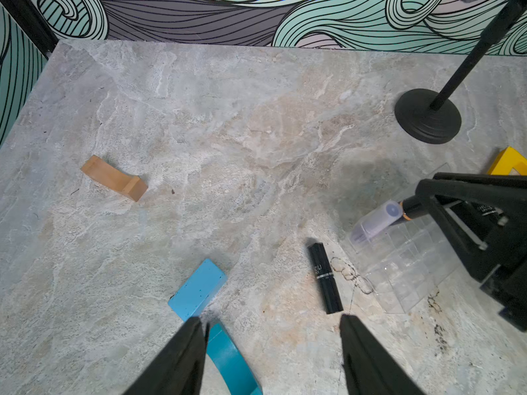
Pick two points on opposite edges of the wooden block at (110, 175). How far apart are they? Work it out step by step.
Physical span ≈ 8.5 cm
Edge pixels: (85, 163), (144, 193)
Span in the image = sqrt((144 - 85)^2 + (193 - 163)^2) = 66 px
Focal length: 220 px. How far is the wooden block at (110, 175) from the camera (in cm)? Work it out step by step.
Depth = focal length * physical span / span in the image = 220 * 8.5 / 66 = 28.3 cm
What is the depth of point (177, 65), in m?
0.411
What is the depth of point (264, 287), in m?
0.267
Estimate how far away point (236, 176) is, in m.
0.326
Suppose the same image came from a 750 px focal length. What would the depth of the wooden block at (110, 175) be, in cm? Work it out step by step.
Depth = focal length * physical span / span in the image = 750 * 8.5 / 66 = 96.6 cm
